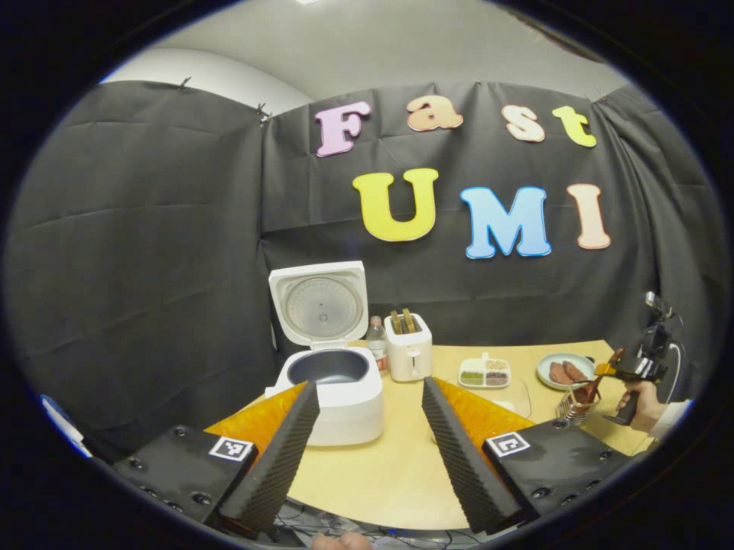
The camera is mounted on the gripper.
**Question:** What's nearer the camera in this picture, the point at (387, 386) or the rice cooker at (334, 389)?
Options: the rice cooker at (334, 389) | the point at (387, 386)
**Answer:** the rice cooker at (334, 389)

**Question:** Let me know the depth of the point at (415, 333).
Options: 131.4 centimetres | 72.9 centimetres | 40.4 centimetres
**Answer:** 72.9 centimetres

**Question:** Can you tell how far the point at (537, 170) is from the camera?
Options: 74.9 centimetres | 44.3 centimetres
**Answer:** 74.9 centimetres

**Question:** What's the depth to the point at (292, 237)?
Options: 239.2 centimetres | 53.6 centimetres | 113.2 centimetres
**Answer:** 113.2 centimetres

**Question:** For this image, is the camera closer to the point at (549, 293) or not, when compared with the point at (365, 380)?
Options: Yes | No
**Answer:** No

**Question:** Tell me how far into the scene the point at (279, 369) sits, measured from the camera.
Options: 114.4 centimetres | 72.4 centimetres
**Answer:** 114.4 centimetres

